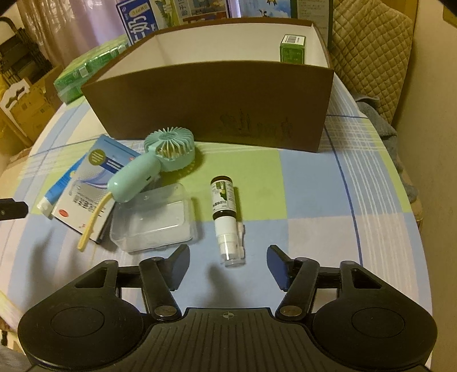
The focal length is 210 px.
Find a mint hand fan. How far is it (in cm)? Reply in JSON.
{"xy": [156, 166], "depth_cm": 22.7}
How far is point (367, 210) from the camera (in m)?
0.199
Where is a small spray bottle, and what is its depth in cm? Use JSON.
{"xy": [227, 220], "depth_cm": 19.8}
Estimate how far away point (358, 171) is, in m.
0.228
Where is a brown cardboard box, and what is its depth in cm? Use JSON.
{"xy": [217, 106], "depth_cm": 23.0}
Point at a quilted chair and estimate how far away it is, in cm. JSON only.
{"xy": [368, 51], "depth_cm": 45.9}
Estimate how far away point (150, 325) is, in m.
0.051
